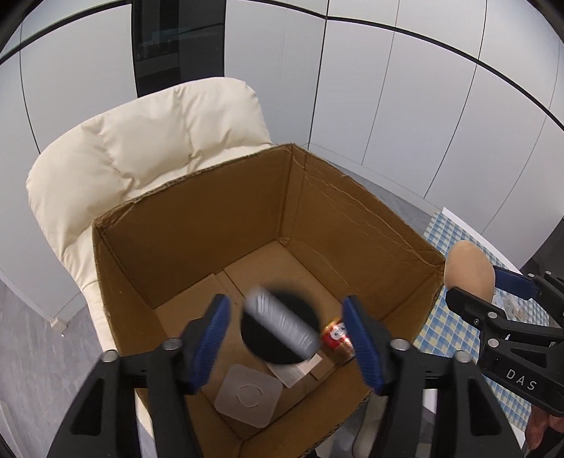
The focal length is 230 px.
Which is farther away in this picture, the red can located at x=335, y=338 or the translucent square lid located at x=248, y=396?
the red can
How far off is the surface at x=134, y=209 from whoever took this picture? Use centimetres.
about 21.9 centimetres
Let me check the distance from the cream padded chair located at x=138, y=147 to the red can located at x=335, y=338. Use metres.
about 0.446 metres
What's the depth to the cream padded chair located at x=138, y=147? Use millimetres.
about 327 millimetres
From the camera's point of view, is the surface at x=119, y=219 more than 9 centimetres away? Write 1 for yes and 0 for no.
1
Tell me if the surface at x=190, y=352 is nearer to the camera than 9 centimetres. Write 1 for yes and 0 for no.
1
